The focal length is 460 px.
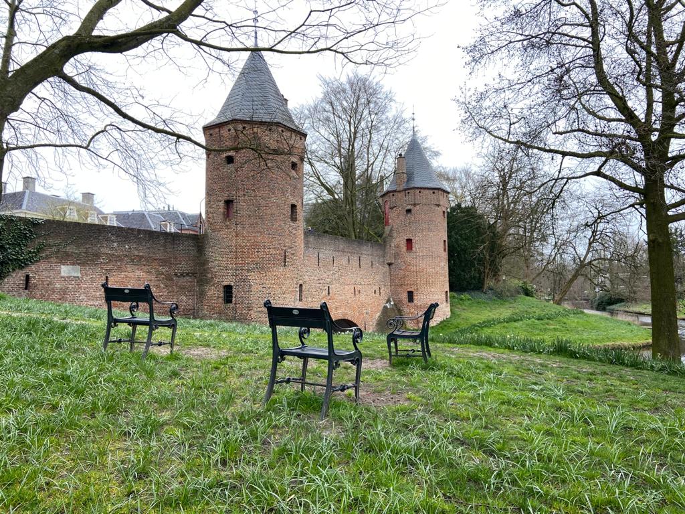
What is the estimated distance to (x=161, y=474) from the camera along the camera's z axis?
2426 mm

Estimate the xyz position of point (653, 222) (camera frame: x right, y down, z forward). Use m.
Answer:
(5.83, -0.65, 8.68)

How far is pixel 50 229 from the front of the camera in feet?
41.1

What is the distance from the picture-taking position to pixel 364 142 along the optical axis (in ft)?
94.6

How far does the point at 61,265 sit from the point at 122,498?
1248 centimetres

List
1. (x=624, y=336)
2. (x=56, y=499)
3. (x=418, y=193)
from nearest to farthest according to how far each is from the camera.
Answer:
(x=56, y=499) < (x=624, y=336) < (x=418, y=193)

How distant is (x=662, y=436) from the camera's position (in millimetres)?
3191

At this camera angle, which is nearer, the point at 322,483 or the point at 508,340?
the point at 322,483

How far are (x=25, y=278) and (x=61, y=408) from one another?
36.4 feet

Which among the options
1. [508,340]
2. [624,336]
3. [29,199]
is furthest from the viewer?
[29,199]

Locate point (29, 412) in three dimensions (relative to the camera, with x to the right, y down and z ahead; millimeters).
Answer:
(-2009, 999, 2977)

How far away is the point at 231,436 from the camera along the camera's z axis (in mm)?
2812

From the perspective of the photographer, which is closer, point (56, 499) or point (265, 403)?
point (56, 499)

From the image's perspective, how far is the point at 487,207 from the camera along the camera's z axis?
3111 centimetres

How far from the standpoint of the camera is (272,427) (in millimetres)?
3131

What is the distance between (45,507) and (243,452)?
97 cm

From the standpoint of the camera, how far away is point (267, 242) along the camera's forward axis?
15.9 meters

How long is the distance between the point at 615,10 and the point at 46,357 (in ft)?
30.5

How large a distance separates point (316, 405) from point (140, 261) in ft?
41.1

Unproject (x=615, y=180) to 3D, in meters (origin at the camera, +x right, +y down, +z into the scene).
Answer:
(5.26, -1.48, 8.95)

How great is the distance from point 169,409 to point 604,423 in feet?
10.5

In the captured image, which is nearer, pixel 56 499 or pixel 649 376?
pixel 56 499

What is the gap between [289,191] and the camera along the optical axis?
651 inches
